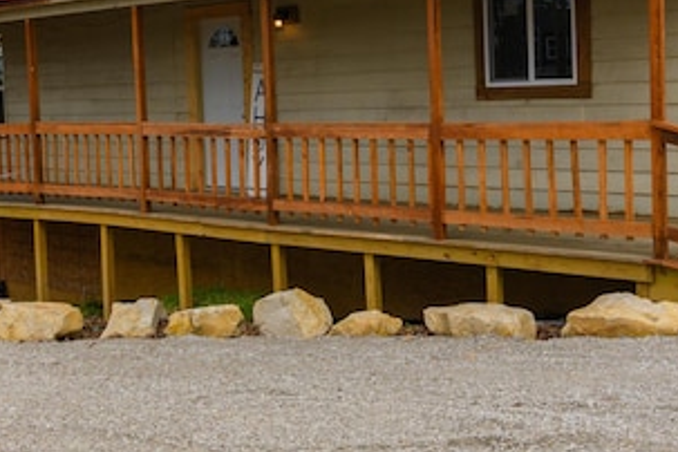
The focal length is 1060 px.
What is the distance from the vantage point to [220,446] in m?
6.13

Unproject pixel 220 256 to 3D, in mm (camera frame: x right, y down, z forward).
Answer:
(-1456, 360, 13137)

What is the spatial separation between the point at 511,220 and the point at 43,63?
9.29 metres

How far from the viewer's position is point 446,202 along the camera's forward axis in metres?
9.94

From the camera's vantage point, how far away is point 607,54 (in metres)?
9.39

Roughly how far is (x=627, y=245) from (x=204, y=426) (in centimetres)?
382

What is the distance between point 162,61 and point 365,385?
7.75 metres

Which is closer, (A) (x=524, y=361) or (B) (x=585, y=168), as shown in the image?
(A) (x=524, y=361)

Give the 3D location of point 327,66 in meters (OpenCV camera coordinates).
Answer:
(-0.12, -1.79, 11.68)

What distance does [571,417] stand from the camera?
584cm

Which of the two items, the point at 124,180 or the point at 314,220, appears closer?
the point at 314,220

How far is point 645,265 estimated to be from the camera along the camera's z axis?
7928 millimetres

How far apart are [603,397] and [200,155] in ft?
19.8

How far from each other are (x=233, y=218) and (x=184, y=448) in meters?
5.22

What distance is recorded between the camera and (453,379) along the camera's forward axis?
6.99 metres

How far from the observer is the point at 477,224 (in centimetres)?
889

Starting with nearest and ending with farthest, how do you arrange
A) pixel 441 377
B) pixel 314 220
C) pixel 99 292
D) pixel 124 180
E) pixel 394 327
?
pixel 441 377, pixel 394 327, pixel 314 220, pixel 124 180, pixel 99 292

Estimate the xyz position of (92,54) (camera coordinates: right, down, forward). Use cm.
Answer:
(-344, -240, 1471)

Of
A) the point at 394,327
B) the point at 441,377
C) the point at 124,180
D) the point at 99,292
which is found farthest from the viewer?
the point at 99,292

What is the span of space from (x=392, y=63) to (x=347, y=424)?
564cm

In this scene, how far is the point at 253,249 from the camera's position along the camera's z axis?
41.9 ft

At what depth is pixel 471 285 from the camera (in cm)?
1075
